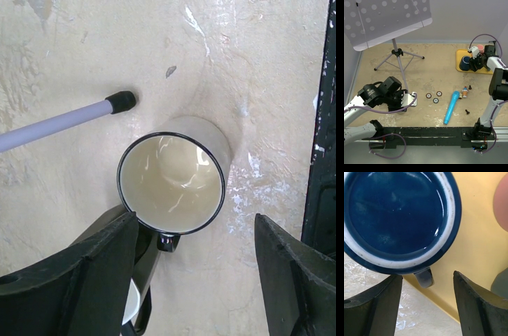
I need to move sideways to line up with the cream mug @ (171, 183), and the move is 0.036 m left.
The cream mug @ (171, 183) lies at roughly 0.332 m from the camera.
